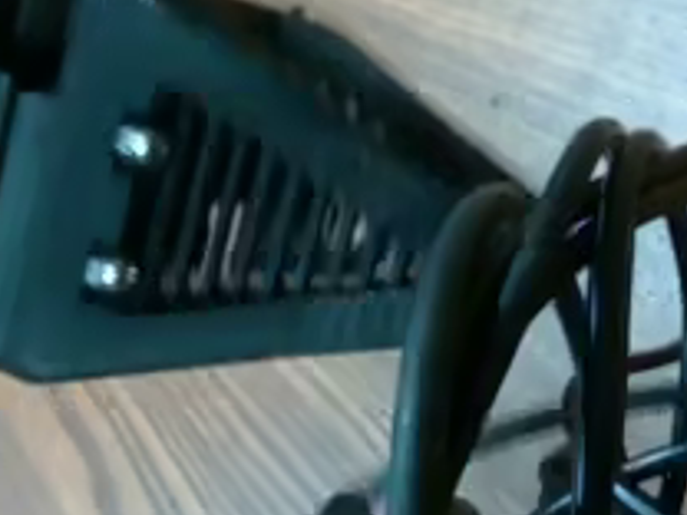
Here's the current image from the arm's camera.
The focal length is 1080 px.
Between the surface at 358,196 and the surface at 635,90, the one that comes first in depth is the surface at 358,196.
The depth of the surface at 497,453 minus the depth of the surface at 113,120 comes out to 18.5 cm.
The depth of the surface at 156,335 is 17.4 cm.
